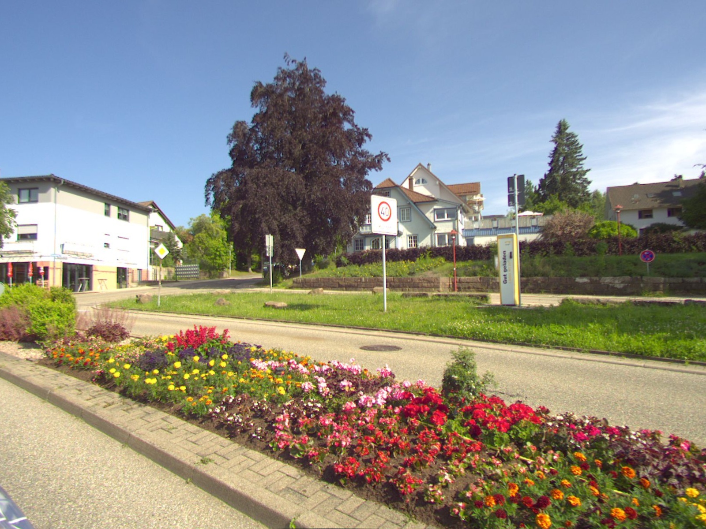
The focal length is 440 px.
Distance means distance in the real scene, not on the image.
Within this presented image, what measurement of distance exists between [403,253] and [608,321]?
32.7 meters

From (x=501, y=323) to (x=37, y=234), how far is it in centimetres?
3662

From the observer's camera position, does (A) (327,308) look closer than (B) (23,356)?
No

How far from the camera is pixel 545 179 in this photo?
7982 centimetres

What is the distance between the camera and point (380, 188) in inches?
1859

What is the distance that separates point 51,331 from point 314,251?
2609cm

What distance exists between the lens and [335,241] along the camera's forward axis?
109ft

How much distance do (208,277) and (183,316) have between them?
36542 mm

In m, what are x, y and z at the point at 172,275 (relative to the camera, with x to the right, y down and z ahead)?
(-21.53, 1.29, 51.60)

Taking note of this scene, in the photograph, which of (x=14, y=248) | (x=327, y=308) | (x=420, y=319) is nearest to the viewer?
(x=420, y=319)

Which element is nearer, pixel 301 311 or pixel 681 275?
pixel 301 311

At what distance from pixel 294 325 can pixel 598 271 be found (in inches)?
790

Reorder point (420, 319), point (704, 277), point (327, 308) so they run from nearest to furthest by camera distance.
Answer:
point (420, 319), point (327, 308), point (704, 277)

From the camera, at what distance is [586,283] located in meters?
23.8

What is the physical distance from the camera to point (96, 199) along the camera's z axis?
38.4 meters

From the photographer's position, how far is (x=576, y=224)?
40.2m

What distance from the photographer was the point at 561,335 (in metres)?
8.66

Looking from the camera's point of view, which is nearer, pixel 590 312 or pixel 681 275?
pixel 590 312

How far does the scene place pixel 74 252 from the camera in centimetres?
3543

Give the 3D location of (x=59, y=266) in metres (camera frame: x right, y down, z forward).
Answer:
(-20.16, 0.12, 29.29)

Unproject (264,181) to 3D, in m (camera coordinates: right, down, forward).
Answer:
(-6.13, -5.62, 30.30)

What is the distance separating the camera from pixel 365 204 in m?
33.7

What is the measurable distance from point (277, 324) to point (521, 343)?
22.3 ft
